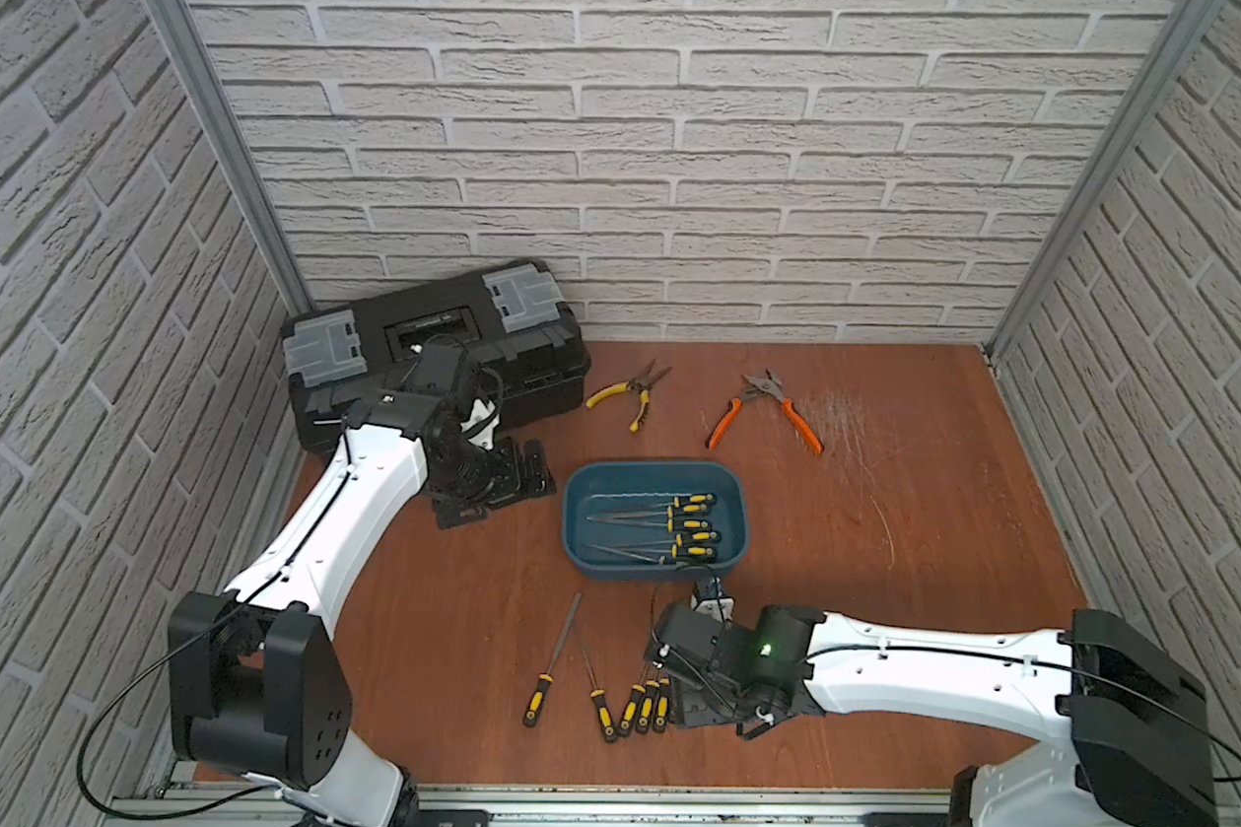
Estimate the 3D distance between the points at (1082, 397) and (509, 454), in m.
0.85
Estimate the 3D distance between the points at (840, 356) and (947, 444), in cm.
23.0
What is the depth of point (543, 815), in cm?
78.7
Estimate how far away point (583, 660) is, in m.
0.88
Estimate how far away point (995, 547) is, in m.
0.99
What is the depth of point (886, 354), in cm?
123.2
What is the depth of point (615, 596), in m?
0.94
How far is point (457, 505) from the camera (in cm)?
76.3
